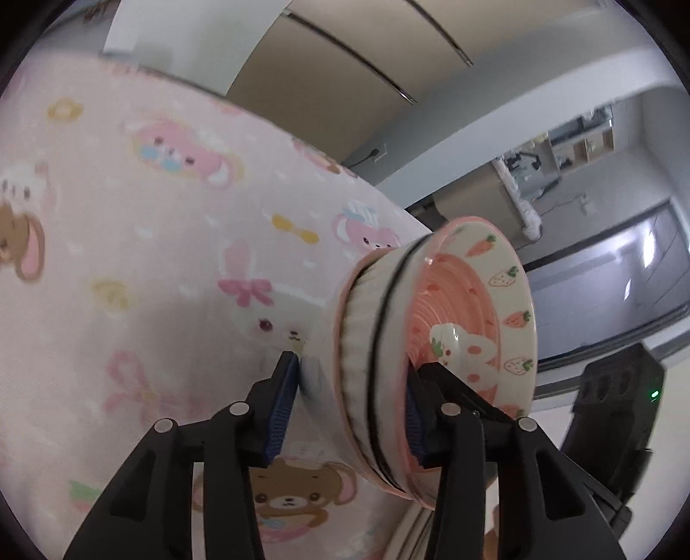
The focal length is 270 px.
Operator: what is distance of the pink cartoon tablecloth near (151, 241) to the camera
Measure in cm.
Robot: 10.0 cm.
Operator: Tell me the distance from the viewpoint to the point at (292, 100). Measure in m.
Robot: 0.666 m.
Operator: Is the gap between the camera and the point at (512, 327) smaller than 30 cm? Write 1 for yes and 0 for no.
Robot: 1
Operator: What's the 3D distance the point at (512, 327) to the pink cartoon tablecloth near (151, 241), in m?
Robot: 0.195 m.
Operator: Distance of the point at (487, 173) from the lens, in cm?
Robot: 106.2 cm.
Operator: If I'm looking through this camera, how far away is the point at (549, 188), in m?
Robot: 1.477 m.
